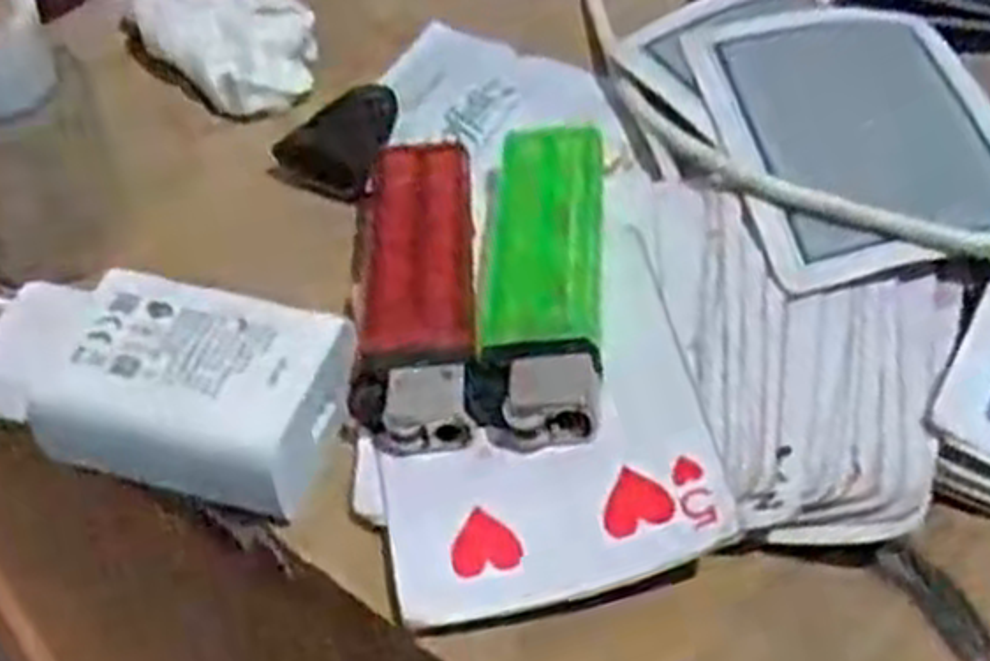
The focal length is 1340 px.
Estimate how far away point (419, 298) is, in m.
0.271
